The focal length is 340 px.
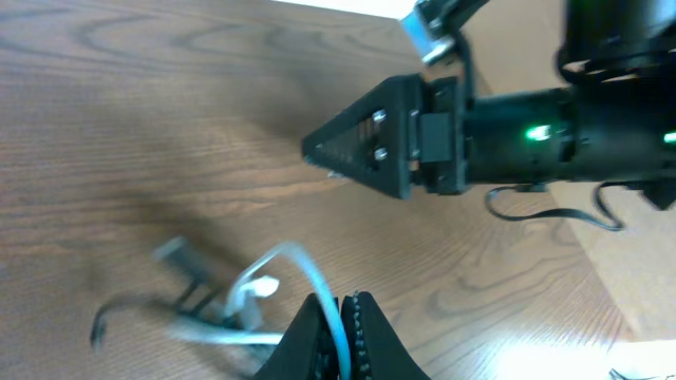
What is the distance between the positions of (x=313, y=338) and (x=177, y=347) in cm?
30.7

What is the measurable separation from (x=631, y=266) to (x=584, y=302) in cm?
13.4

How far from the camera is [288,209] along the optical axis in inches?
16.85

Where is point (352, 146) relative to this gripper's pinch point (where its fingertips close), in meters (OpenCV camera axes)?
(0.008, -0.060, 0.112)

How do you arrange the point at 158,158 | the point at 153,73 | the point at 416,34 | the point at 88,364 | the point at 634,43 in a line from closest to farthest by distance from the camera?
the point at 634,43, the point at 416,34, the point at 88,364, the point at 158,158, the point at 153,73

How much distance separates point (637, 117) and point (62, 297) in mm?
419

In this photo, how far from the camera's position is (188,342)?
1.043 ft

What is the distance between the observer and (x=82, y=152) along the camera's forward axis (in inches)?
13.36

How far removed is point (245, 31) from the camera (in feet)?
1.686

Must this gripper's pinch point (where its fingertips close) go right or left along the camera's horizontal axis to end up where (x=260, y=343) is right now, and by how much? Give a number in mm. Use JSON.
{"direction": "left", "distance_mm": 81}

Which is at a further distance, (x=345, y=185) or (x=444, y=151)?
(x=345, y=185)

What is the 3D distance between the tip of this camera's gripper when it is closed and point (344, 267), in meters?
0.345

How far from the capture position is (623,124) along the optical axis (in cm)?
17.0

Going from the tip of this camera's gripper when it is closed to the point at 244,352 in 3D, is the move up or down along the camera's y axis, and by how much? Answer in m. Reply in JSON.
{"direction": "down", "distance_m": 0.127}

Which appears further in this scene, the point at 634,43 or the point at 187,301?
the point at 187,301

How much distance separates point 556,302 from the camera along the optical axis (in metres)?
0.618

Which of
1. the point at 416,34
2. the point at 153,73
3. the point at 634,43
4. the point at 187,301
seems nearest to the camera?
the point at 634,43

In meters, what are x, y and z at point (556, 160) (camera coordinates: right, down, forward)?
(0.117, -0.016, 0.186)

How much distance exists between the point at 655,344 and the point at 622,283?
0.421 feet

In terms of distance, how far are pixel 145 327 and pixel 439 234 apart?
0.411 m

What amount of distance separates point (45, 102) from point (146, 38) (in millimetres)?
143

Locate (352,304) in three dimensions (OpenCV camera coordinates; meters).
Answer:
(0.003, 0.029, 0.088)

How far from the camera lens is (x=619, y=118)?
17.0 centimetres

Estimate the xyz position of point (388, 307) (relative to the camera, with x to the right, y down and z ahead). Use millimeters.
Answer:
(61, 151, 441)

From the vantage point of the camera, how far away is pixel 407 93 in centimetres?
18.6

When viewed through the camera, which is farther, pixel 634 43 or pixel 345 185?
pixel 345 185

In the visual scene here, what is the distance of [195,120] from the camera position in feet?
1.361
